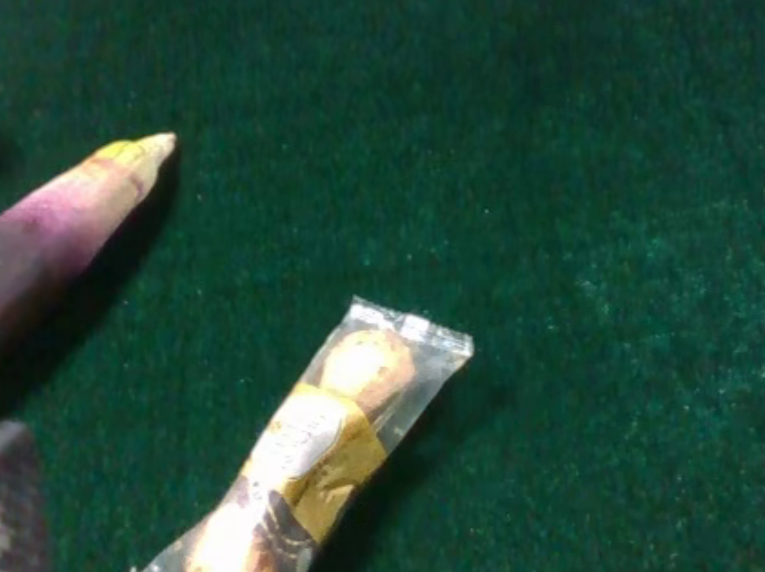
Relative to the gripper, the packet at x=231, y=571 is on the left.
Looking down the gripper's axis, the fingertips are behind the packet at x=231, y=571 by 19 cm.
